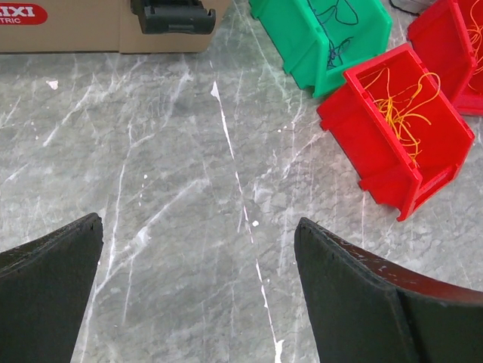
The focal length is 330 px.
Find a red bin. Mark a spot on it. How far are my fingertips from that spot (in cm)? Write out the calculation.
Where the fingertips would meet: pixel (198, 222), depth ≈ 14.9 cm
Red bin: pixel (404, 177), depth ≈ 35.4 cm
Forward = object depth − fingertip depth = 35.4 − 14.9 = 20.5 cm
Right of the fingertips ≈ 21.7 cm
Down from the fingertips ≈ -2.4 cm
Straight-line distance = √(forward² + right² + down²) = √(20.5² + 21.7² + (-2.4)²) = 29.9 cm
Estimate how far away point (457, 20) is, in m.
0.44
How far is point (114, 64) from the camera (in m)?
0.36
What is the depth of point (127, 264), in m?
0.31
